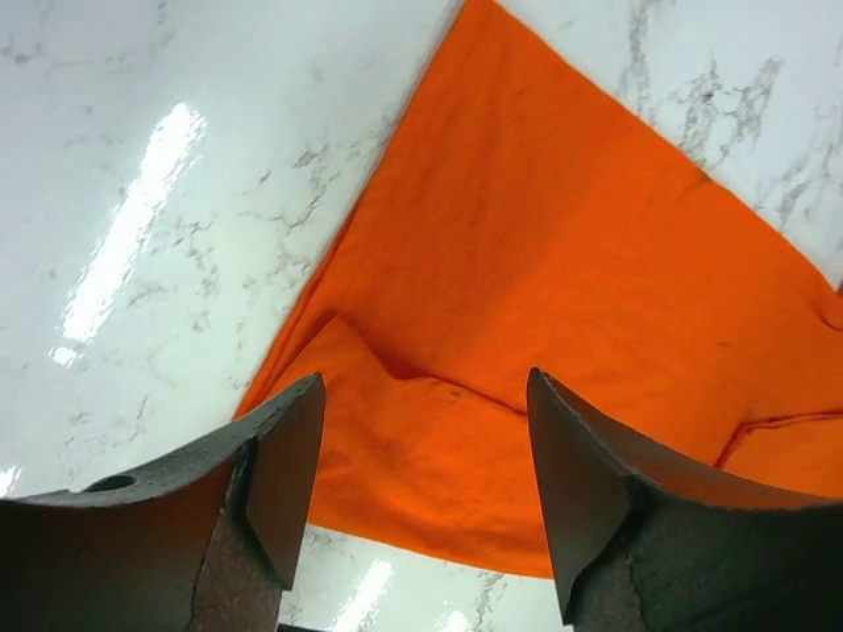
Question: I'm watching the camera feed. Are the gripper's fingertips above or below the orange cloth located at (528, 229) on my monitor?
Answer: The gripper's fingertips appear below the orange cloth located at (528, 229) in the image.

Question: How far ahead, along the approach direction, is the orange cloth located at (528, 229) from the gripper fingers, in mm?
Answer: 153 mm ahead.

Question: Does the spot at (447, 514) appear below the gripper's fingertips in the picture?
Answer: Yes.

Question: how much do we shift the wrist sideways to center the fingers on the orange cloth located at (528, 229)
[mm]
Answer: Just about 61 mm to the right.

